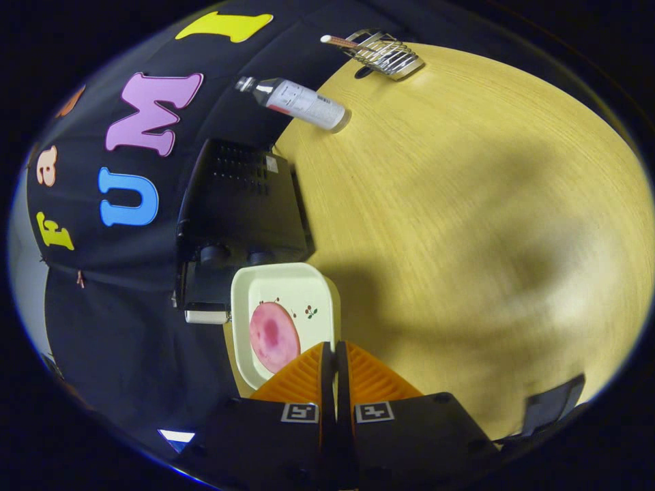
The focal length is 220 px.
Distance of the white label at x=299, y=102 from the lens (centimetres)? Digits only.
25.8
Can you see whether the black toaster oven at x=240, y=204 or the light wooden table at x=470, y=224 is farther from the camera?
black toaster oven
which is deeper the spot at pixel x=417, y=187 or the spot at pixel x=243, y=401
spot at pixel x=417, y=187
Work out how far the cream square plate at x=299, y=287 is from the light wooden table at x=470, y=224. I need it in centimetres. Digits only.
16.0
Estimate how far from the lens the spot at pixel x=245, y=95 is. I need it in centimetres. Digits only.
46.6
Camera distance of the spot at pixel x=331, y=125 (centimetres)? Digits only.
31.0
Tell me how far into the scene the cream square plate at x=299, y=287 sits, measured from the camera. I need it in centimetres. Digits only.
18.9
